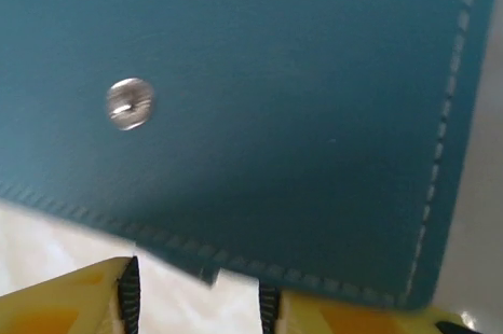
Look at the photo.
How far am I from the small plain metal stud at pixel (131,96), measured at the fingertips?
4.4cm
